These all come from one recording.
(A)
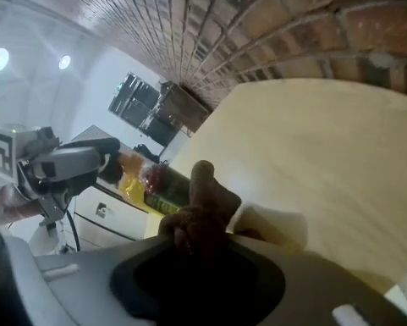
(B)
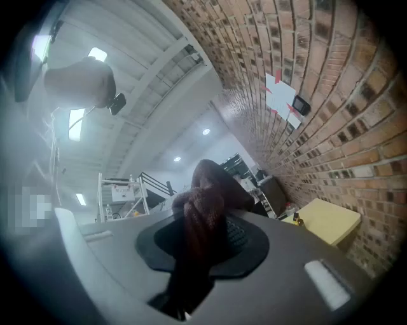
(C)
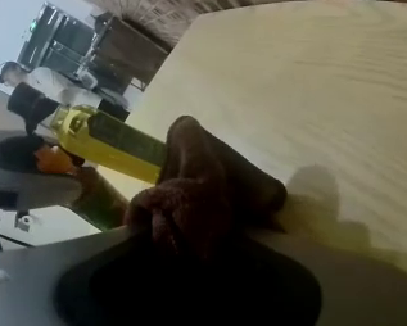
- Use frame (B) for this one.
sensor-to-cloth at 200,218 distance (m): 0.08
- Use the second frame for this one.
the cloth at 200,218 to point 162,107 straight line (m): 1.57
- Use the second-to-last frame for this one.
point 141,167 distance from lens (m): 1.92
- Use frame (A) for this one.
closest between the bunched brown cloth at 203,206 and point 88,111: bunched brown cloth at 203,206
